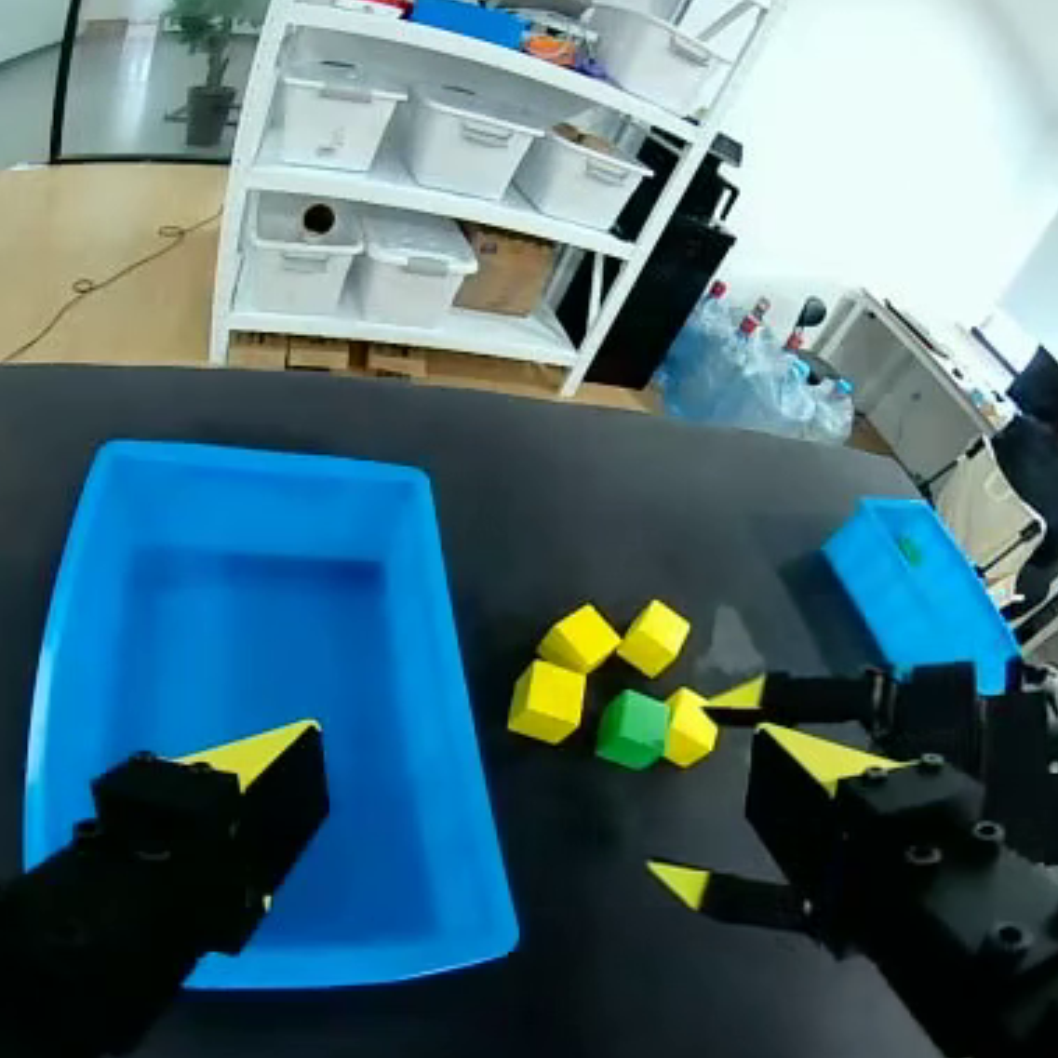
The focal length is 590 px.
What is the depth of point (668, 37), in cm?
104.4
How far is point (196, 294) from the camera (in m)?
1.53
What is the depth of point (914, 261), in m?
2.28
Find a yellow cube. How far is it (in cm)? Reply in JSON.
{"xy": [548, 693], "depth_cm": 29.0}
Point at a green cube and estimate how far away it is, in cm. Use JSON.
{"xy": [635, 721], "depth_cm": 29.7}
